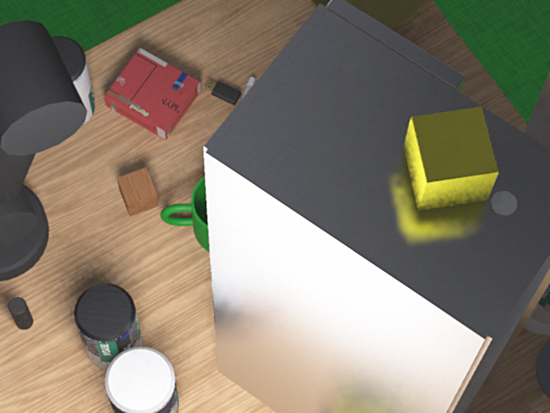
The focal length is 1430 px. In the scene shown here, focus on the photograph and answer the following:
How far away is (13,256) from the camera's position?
1645 mm

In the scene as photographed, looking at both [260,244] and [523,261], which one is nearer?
[523,261]

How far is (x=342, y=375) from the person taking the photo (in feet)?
4.366

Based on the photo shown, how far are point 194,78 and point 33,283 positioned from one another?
0.316 metres

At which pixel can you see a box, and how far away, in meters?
(152, 94), 1.736 meters

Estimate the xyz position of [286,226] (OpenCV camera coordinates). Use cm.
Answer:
(0.9, 1.6, 110.0)

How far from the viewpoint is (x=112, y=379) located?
1514mm

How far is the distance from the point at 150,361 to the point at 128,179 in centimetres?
25.7

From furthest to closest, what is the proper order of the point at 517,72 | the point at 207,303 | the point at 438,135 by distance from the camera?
the point at 517,72 → the point at 207,303 → the point at 438,135

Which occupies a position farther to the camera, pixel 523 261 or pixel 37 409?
pixel 37 409

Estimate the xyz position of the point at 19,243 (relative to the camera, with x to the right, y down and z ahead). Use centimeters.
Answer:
(-29.5, 4.3, 165.1)

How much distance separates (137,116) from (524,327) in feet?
1.721

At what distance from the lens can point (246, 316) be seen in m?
1.374

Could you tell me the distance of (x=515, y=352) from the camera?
5.413ft

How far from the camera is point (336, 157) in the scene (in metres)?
1.081

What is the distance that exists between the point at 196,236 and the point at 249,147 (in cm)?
61.0

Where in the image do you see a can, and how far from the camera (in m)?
(142, 383), 1.513 m

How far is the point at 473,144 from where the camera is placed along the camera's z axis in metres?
1.029

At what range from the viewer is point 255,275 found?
1.251 meters
